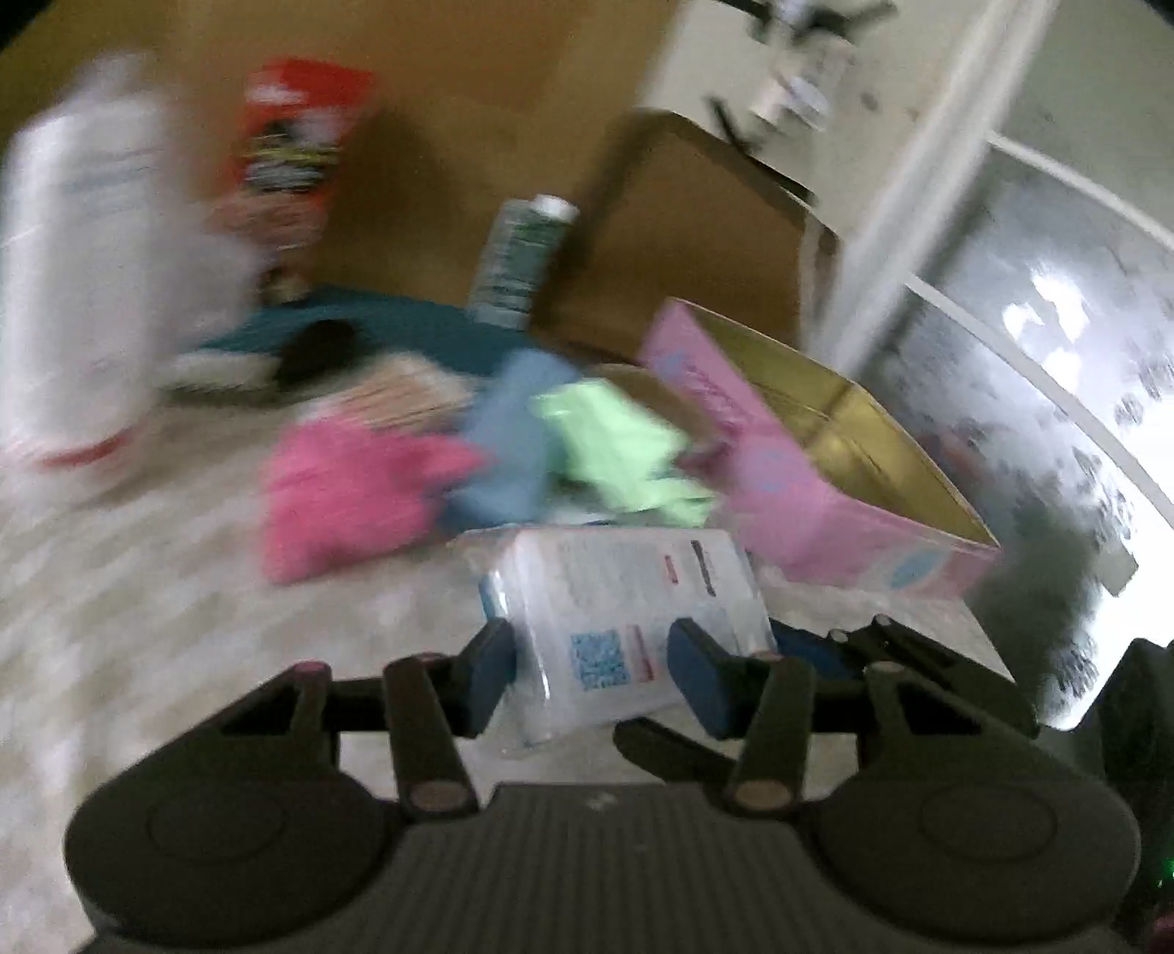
Question: the green cloth @ [624, 456], width
Answer: 0.06 m.

Question: Find the distance between the pink cloth @ [345, 492] and the camera.
Answer: 0.18 m.

Question: Which is closer to the camera if you compare the blue cloth @ [507, 434] and the teal mat @ [412, 323]?
Answer: The blue cloth.

Question: how far the blue cloth @ [507, 434] from the brown cardboard box @ [698, 243]
Answer: 0.39 m.

Question: In the actual world, the teal mat @ [412, 323] is how far from the red snack bag @ [294, 162]?
Answer: 0.17 m.

Question: hey which is further back, the brown cardboard box @ [698, 243] or the open pink box @ [830, 514]
Answer: The brown cardboard box.

